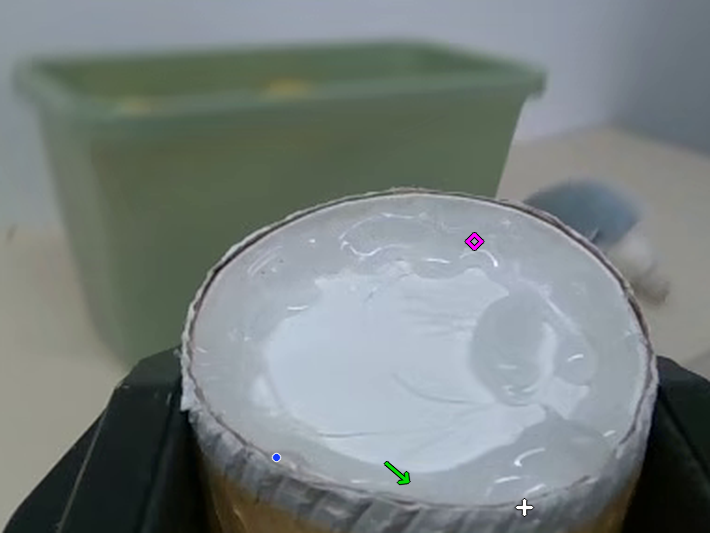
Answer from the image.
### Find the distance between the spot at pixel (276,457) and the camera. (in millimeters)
64

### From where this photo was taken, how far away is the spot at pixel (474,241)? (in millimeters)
92

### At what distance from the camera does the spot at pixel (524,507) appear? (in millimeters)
61

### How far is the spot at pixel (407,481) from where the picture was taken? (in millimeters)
62

